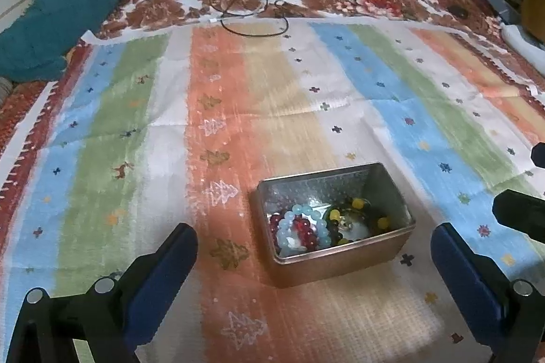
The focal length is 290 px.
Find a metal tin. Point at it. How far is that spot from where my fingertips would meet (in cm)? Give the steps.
Where the fingertips would meet: at (313, 222), depth ~ 13.1 cm
Metal tin: at (317, 189), depth ~ 31.5 cm
Forward = object depth - fingertip depth = 31.5 - 13.1 = 18.4 cm
Right of the fingertips ~ 0.5 cm
Down from the fingertips ~ 1.2 cm
Straight-line distance = sqrt(forward**2 + right**2 + down**2) = sqrt(18.4**2 + 0.5**2 + 1.2**2) = 18.4 cm
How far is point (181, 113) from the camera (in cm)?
43.1
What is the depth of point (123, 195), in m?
0.309
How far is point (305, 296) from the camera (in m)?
0.258
